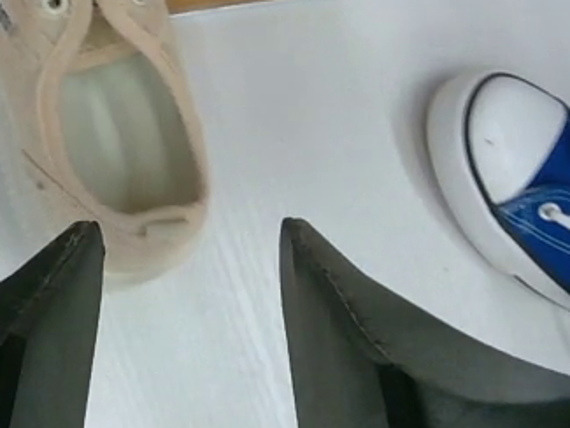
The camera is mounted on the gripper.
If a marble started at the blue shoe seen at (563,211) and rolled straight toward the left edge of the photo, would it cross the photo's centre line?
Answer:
Yes
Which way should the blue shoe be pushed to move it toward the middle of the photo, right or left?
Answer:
Left
